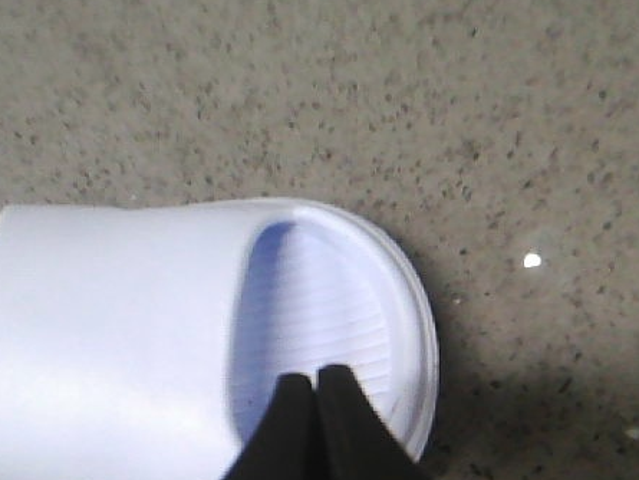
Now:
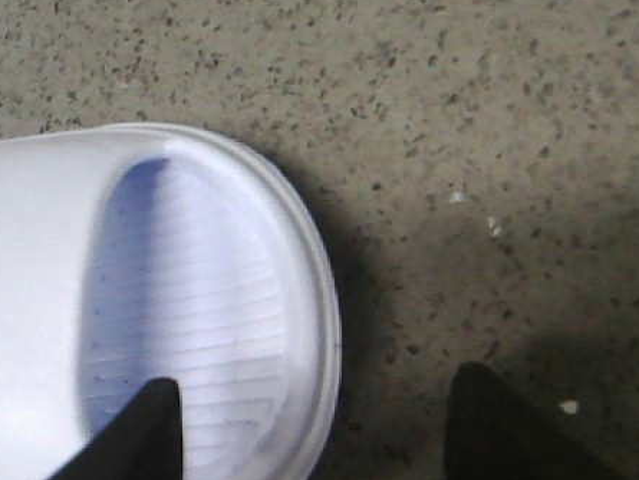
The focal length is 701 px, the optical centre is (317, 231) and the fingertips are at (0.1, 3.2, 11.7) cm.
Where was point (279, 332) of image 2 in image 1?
[385, 357]
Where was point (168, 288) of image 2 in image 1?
[292, 326]
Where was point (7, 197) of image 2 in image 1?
[174, 246]
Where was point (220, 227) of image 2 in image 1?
[335, 277]
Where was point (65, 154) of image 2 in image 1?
[217, 216]
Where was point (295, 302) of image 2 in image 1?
[400, 331]
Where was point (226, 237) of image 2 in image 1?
[340, 284]
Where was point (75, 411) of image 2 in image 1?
[225, 412]
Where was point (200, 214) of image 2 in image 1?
[319, 267]
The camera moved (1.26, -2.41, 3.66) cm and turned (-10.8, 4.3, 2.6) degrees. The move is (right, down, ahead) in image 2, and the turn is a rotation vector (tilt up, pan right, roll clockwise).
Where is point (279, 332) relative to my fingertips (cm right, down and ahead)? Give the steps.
Same point in image 1: (385, 357)
Lens distortion: small
Corrected for the turn = (385, 357) rotated by (10.8, -4.3, -2.6) degrees = (334, 221)
Parallax in y = 221 - 332 = -111 px
Pixels from centre = 221 - 231 = -10 px
Depth = (focal length · move down - pixels from centre · move ahead) / parallax = (701 · (-2.41) - (-10) · 3.66) / (-111) = (-1689.41 - (-36.6)) / (-111) = -1652.81 / (-111) = 14.9 cm
Right of the camera = (x - centre x) · depth / focal length = (279 - 317) · 14.9 / 701 = -0.8 cm
Down from the camera = (y - centre y) · depth / focal length = (332 - 231) · 14.9 / 701 = 2.1 cm
From the fingertips = (right, down, depth) - fingertips = (-0.8, 2.1, 14.9) - (0.1, 3.2, 11.7) = (-0.9, -1.1, 3.2) cm
Would the fingertips close on that exact spot? no
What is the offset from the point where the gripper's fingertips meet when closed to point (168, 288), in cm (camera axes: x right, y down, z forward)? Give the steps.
Same point in image 1: (292, 326)
Lens distortion: small
Corrected for the turn = (292, 326) rotated by (10.8, -4.3, -2.6) degrees = (241, 196)
Parallax in y = 196 - 288 = -92 px
Pixels from centre = 196 - 231 = -35 px
Depth = (focal length · move down - pixels from centre · move ahead) / parallax = (701 · (-2.41) - (-35) · 3.66) / (-92) = (-1689.41 - (-128.1)) / (-92) = -1561.31 / (-92) = 17.0 cm
Right of the camera = (x - centre x) · depth / focal length = (168 - 317) · 17.0 / 701 = -3.6 cm
Down from the camera = (y - centre y) · depth / focal length = (288 - 231) · 17.0 / 701 = 1.4 cm
From the fingertips = (right, down, depth) - fingertips = (-3.6, 1.4, 17.0) - (0.1, 3.2, 11.7) = (-3.7, -1.8, 5.3) cm
Would the fingertips close on that exact spot? no
